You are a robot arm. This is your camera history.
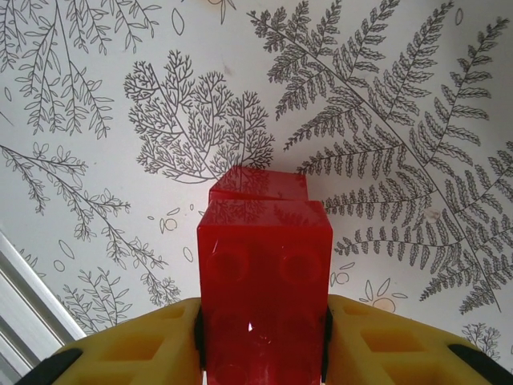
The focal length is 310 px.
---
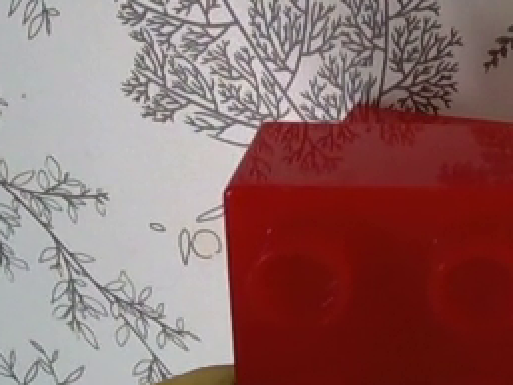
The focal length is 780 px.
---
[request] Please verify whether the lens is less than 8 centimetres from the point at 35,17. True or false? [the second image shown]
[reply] False.
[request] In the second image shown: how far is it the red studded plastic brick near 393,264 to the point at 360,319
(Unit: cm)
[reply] 0.7 centimetres.
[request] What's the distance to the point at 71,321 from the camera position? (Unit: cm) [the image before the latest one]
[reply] 16.9 centimetres.
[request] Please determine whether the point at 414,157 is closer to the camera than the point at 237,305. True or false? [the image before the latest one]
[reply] False.
